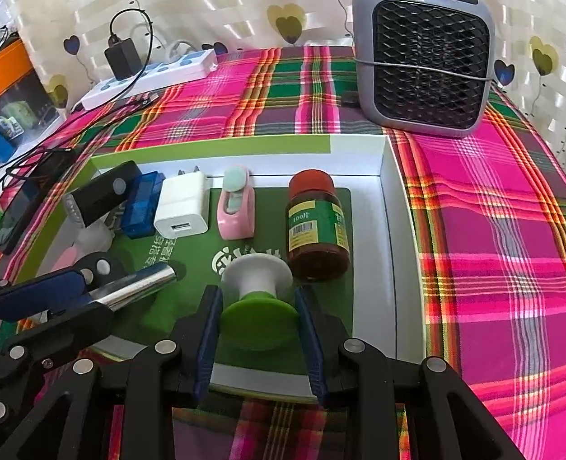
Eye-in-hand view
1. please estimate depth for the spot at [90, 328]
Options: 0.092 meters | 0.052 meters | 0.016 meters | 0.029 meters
0.092 meters
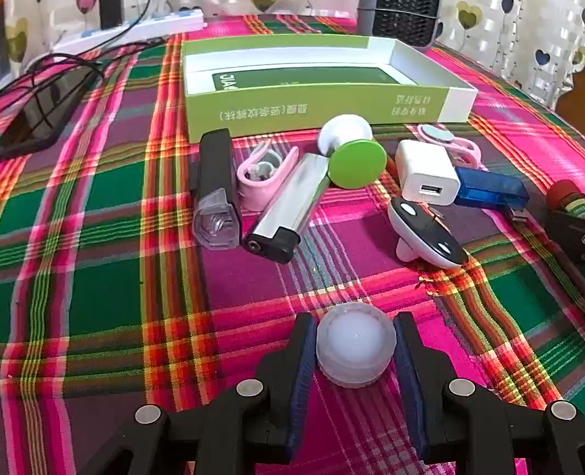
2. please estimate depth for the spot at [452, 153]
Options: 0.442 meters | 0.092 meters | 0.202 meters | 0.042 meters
0.202 meters
